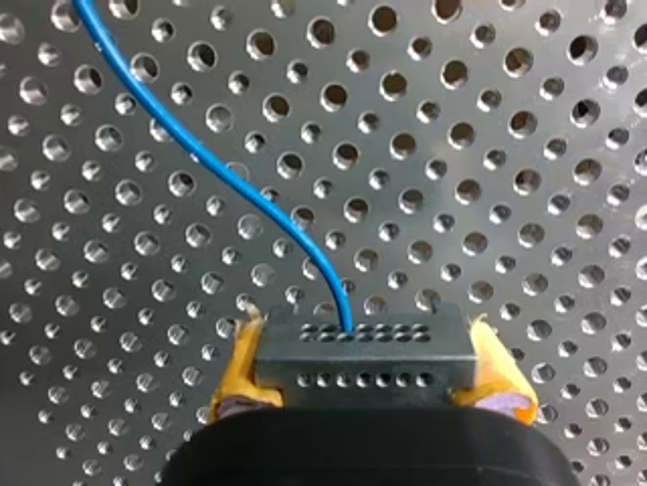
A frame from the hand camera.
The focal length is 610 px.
**Question:** Distance of the perforated plate at 579,203 from the lens (millimeters)?
**Answer:** I'd estimate 211 mm.

**Question:** Measure the straight-line distance from the grey connector block at 364,341 to the spot at pixel 569,35. [millimeters]
**Answer:** ~133 mm

**Question:** For this photo, is the grey connector block at 364,341 or the spot at pixel 59,73 closer to the camera?
**Answer:** Looks like the grey connector block at 364,341.

**Question:** Which of these is closer to the viewer: the spot at pixel 49,144 or the spot at pixel 235,369?
**Answer:** The nearer one is the spot at pixel 235,369.

**Question:** camera to the spot at pixel 569,35 distance pls
[millimeters]
**Answer:** Approximately 191 mm.

**Question:** What's nearer the camera in this picture, the spot at pixel 358,446 or the spot at pixel 253,235?
**Answer:** The spot at pixel 358,446 is closer.

**Question:** What's the camera's distance to the spot at pixel 290,79 (millimeters)?
**Answer:** Looks like 205 mm.

**Question:** In three-dimensional space, how far apart are the perforated plate at 579,203 and the spot at pixel 235,369 (millimeters)?
**Answer:** I'd say 146 mm.

